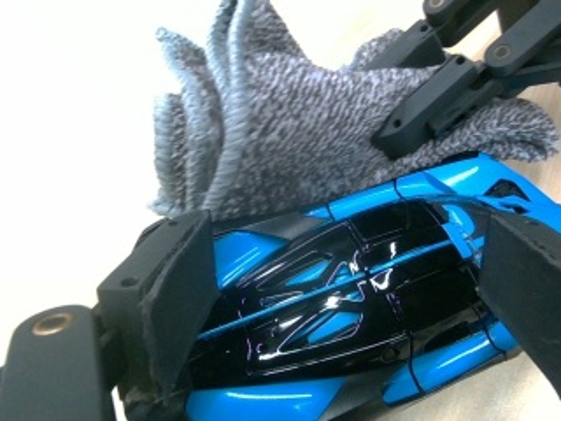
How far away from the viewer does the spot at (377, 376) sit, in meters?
Estimated at 0.081 meters.
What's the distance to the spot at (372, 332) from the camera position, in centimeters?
It's about 8.3 centimeters away.
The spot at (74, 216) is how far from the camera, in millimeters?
Close to 143 millimeters.
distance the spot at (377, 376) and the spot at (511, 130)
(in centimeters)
Looks like 10.2 centimeters.
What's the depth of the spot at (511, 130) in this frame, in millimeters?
It's about 130 millimeters away.
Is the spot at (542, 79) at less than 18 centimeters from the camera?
Yes
